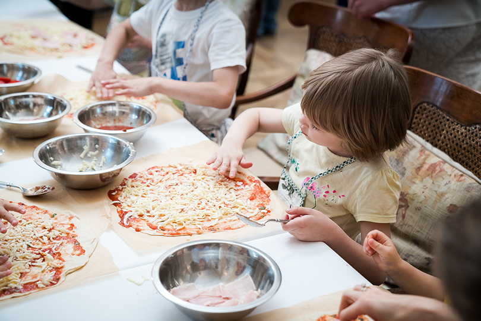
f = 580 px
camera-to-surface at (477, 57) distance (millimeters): 1581
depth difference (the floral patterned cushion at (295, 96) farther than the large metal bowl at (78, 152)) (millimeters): 512
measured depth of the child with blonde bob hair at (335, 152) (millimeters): 1102
